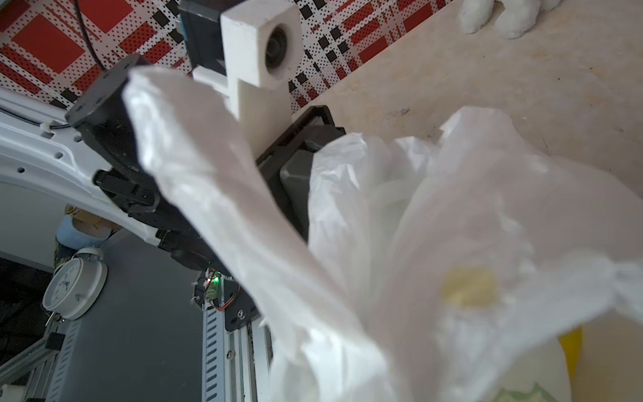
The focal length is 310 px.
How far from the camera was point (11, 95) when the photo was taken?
0.926 ft

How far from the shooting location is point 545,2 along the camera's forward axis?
1.436 ft

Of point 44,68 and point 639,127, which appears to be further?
point 44,68

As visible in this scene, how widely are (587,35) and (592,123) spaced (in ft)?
0.501

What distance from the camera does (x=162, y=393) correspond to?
50.3 centimetres

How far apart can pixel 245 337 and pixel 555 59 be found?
57.6 centimetres

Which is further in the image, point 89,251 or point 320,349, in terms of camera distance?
point 89,251

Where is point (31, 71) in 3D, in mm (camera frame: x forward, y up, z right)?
(557, 211, -502)

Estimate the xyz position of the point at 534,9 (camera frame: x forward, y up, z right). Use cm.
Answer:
(43.1, 27.1, 32.2)

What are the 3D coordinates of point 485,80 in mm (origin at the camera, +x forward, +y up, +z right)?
(455, 174, 255)

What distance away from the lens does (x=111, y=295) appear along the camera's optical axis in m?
0.702

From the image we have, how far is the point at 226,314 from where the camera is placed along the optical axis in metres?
0.496

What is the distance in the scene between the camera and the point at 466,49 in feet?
1.662

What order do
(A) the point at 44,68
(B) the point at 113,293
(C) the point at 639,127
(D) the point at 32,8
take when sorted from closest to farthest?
(C) the point at 639,127, (D) the point at 32,8, (A) the point at 44,68, (B) the point at 113,293

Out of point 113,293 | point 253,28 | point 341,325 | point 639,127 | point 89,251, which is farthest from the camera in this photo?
point 89,251

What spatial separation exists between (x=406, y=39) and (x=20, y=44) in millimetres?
677

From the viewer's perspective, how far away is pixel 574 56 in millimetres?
398

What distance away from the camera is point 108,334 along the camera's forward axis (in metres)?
0.644

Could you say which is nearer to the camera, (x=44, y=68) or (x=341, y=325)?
(x=341, y=325)

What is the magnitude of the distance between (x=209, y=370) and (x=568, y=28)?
0.701 metres

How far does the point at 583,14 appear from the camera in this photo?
0.419 m

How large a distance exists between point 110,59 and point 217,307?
45.5 centimetres

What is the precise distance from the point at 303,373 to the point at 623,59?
20.70 inches
